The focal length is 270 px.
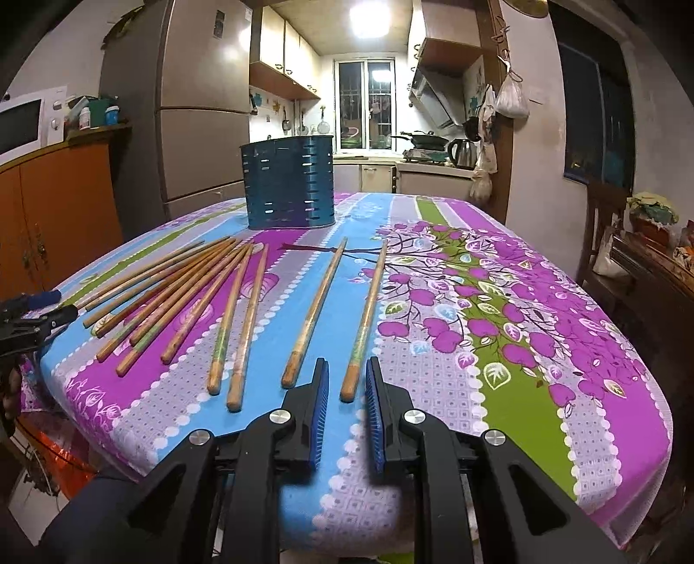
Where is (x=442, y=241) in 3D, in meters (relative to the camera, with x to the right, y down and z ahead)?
(0.122, -0.069, 0.318)

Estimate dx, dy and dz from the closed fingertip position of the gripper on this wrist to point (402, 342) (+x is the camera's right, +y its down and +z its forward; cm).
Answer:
(3.2, -0.9, 2.4)

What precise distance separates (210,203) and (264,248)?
32.97 inches

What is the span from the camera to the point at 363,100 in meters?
2.770

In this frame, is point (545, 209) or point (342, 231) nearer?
point (342, 231)

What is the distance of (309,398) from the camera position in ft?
0.288

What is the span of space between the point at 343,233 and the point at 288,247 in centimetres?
8.3

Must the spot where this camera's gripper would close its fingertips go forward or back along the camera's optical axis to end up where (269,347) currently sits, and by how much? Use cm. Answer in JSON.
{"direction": "forward", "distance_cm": 2.4}

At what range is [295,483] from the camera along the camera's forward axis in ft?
0.265

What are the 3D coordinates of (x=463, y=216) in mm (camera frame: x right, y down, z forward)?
(232, -155, 472)

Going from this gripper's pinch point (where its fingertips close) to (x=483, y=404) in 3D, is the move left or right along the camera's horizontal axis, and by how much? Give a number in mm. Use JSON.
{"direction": "right", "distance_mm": 65}

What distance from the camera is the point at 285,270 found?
0.831 ft

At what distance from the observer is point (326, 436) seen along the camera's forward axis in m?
0.100

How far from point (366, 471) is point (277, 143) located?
0.387 meters

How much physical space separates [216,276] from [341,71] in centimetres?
370.1

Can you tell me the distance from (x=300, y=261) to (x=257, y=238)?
0.119 metres

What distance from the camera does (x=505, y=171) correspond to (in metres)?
1.065

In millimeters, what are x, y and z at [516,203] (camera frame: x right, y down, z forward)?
(879, -474, 1109)

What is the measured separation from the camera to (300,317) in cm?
18.0

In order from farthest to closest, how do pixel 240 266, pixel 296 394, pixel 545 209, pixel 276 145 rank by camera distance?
pixel 545 209
pixel 276 145
pixel 240 266
pixel 296 394

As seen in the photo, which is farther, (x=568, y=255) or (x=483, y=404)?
(x=568, y=255)

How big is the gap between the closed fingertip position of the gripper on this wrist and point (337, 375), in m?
0.007

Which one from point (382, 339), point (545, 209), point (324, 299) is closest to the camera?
point (382, 339)

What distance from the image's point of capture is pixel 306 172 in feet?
1.133

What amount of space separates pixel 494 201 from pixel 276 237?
1296 millimetres

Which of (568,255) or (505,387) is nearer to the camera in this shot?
(505,387)

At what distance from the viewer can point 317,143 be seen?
32.8 centimetres
